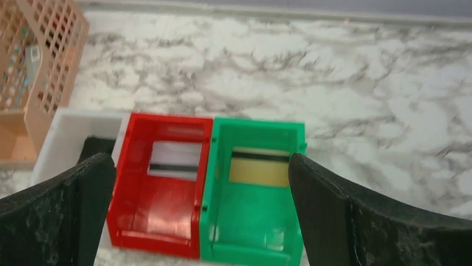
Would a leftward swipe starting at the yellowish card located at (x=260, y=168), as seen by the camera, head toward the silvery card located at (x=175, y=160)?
yes
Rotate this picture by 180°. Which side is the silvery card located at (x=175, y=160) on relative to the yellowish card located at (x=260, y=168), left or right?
right
